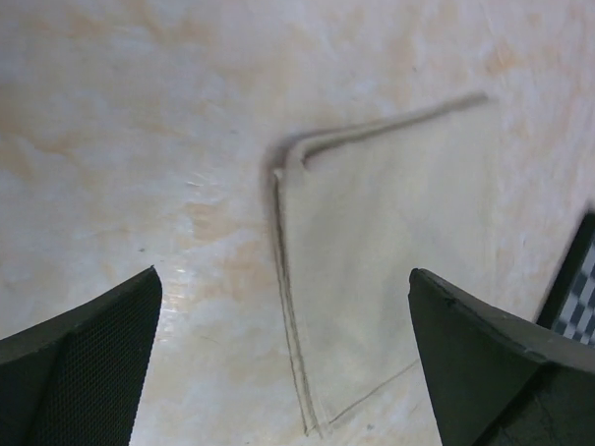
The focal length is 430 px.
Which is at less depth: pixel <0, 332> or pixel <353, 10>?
Pixel <0, 332>.

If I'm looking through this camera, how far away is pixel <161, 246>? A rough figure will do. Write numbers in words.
Twenty-five centimetres.

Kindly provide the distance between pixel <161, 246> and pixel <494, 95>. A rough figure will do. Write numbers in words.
Thirty-four centimetres.

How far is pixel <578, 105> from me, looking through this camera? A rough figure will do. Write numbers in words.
Fifty-one centimetres.

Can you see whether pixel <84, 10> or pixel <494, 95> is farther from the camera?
Pixel <494, 95>.

